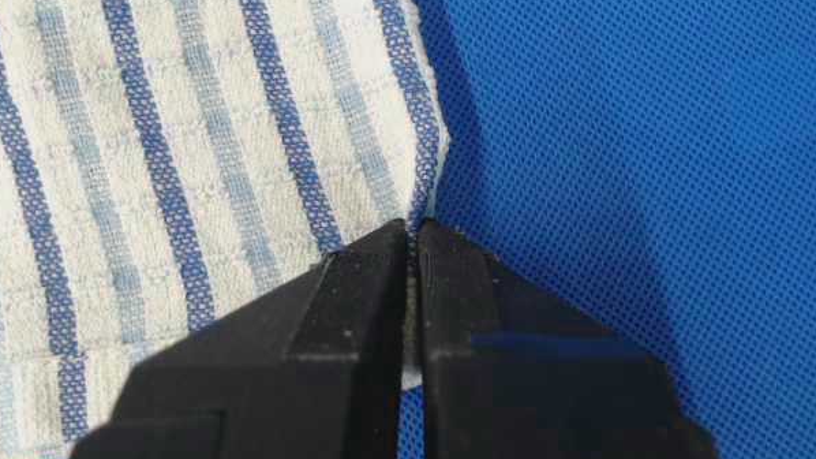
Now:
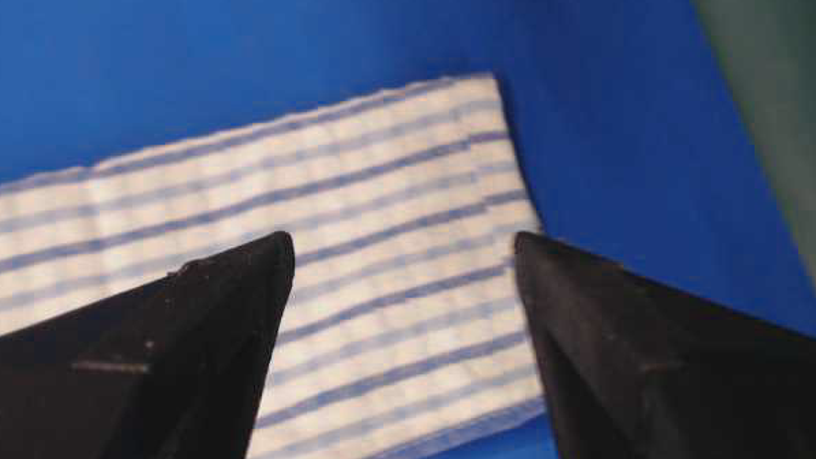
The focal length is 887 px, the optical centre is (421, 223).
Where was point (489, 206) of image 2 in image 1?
out of view
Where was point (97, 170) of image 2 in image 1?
out of view
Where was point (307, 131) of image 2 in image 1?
out of view
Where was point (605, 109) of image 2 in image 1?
out of view
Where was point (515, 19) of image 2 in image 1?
out of view
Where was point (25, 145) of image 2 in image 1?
out of view
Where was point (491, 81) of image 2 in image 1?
out of view
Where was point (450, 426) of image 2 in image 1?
out of view
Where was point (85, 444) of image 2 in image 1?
on the gripper
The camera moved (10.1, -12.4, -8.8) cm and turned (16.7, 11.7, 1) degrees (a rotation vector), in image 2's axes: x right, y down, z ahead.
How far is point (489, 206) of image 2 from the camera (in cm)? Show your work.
In image 1: out of view, so can't triangulate
Depth ≈ 35.2 cm
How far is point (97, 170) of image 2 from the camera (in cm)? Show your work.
In image 1: out of view, so can't triangulate
Depth ≈ 33.8 cm
